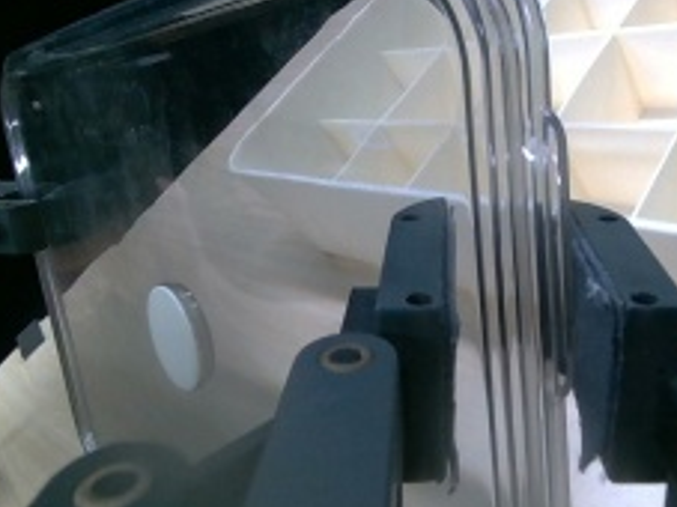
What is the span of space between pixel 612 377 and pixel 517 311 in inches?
0.81

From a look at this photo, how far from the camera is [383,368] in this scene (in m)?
0.069

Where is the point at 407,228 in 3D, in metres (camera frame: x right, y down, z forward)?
(0.011, -0.004, 0.097)

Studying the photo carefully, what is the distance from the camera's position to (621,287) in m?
0.074

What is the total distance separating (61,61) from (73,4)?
42.51 inches

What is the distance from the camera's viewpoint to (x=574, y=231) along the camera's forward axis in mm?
90

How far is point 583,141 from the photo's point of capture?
24.8 cm

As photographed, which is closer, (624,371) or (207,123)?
(624,371)

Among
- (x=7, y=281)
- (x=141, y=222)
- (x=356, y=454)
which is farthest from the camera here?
(x=7, y=281)

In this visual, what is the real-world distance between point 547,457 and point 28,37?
1290 millimetres

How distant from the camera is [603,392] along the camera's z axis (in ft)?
0.249

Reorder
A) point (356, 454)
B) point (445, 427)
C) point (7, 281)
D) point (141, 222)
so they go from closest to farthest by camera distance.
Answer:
point (356, 454)
point (445, 427)
point (141, 222)
point (7, 281)

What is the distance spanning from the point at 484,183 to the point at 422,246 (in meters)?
0.014

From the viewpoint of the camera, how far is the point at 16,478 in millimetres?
435

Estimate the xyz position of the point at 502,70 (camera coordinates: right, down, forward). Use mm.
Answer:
(24, -26, 90)

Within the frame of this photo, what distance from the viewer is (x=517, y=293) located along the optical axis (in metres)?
0.092

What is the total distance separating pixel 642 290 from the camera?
73mm

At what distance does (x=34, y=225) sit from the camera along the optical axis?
313 millimetres

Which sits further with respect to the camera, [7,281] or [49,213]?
[7,281]

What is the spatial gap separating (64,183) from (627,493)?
0.249 m

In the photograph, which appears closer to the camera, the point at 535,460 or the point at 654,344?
the point at 654,344

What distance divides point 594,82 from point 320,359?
0.242 meters

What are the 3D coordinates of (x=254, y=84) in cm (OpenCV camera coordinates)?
(-2.4, -4.9, 19.3)
